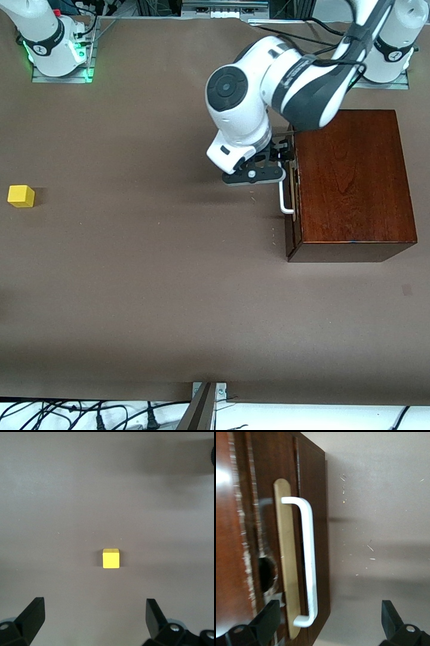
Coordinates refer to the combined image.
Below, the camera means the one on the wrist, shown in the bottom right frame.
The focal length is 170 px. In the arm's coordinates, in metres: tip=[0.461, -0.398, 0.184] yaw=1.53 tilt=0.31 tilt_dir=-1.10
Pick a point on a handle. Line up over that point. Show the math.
Handle: at (309, 561)
Going straight down, the gripper lands at: (363, 549)
Gap right in the image: about -0.038 m
Gap up in the image: about 0.029 m, ignoring height (the point only appears below the landing spot because of the viewpoint)
Image right, in the arm's axes = (cos(yaw), sin(yaw)) = (cos(1.53), sin(1.53)) = (0.041, 0.999)
Image up, in the arm's axes = (-sin(yaw), cos(yaw)) = (-0.999, 0.041)
Move = gap right * image right + gap up * image up = -0.038 * (0.041, 0.999) + 0.029 * (-0.999, 0.041) = (-0.031, -0.037) m
New position = tip + move = (0.461, -0.398) + (-0.031, -0.037) = (0.430, -0.435) m
Distance to move = sqrt((-0.031)^2 + (-0.037)^2) = 0.048 m
Lined up before moving (within 0.02 m)? 0.048 >= 0.02, so no
